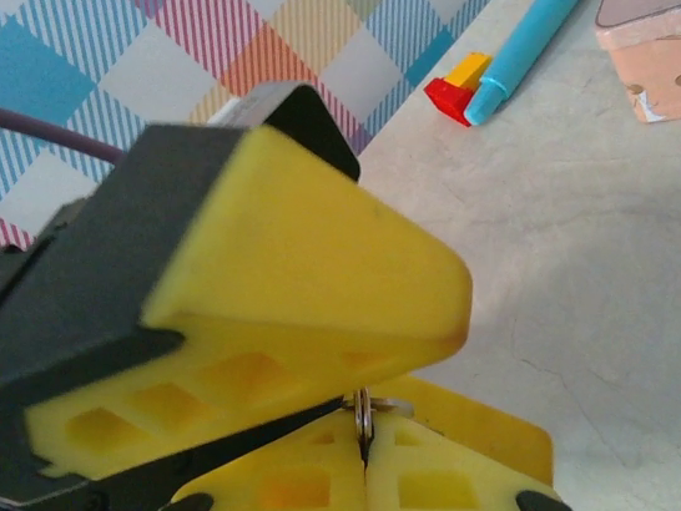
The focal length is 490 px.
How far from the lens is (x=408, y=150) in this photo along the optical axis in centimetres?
52.0

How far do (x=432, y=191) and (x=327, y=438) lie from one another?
1.301 ft

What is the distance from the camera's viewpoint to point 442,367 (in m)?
0.343

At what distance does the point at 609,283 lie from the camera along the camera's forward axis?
11.57 inches

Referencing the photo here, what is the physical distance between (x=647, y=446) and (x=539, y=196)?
7.56 inches

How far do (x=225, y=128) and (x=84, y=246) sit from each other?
1.06 inches

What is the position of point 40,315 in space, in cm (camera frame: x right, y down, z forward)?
(-3.9, 0.8, 6.5)

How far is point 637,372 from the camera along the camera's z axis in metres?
0.257

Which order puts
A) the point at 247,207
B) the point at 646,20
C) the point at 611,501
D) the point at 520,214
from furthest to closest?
the point at 520,214, the point at 646,20, the point at 611,501, the point at 247,207

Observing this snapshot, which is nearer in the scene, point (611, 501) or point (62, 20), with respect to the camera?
point (611, 501)

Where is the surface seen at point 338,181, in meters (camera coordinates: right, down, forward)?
(0.000, -0.010, 0.068)

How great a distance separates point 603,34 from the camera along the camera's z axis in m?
0.292

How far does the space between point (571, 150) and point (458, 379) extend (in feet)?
0.644

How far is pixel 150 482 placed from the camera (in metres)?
0.107

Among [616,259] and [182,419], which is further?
[616,259]

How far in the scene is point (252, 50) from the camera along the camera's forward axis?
1.838ft

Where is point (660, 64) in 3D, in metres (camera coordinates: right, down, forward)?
(0.197, -0.118, 0.292)

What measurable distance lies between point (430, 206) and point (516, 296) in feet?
0.459

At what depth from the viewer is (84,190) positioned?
54.3cm

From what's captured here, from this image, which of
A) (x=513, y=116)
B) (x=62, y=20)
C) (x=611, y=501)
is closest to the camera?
(x=611, y=501)

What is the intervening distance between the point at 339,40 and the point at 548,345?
45.6 centimetres

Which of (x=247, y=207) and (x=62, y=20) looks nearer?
(x=247, y=207)

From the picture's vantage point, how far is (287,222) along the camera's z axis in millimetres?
62
